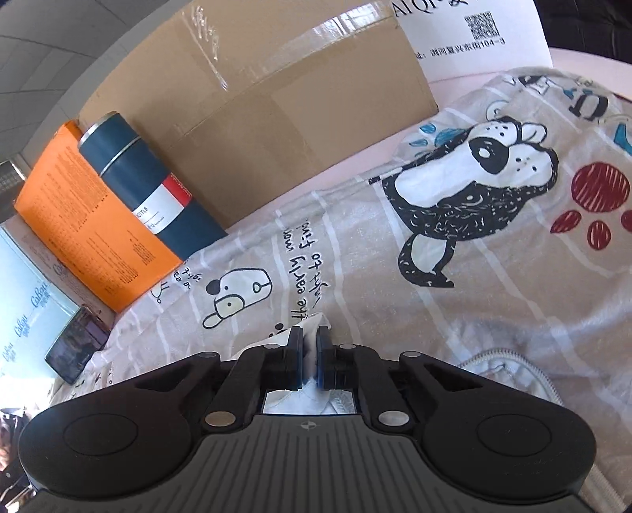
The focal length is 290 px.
Compare the spot at pixel (x=486, y=199) with the spot at pixel (x=425, y=462): which one is closer to the camera? Tell me briefly. Answer: The spot at pixel (x=425, y=462), it seems.
Where along the depth axis is the spot at pixel (x=292, y=380), counting from the camera? Tell me briefly. Answer: About 0.092 m.
Taking 0.1 m as the threshold, is the spot at pixel (x=358, y=12) beyond it from the camera? Answer: yes
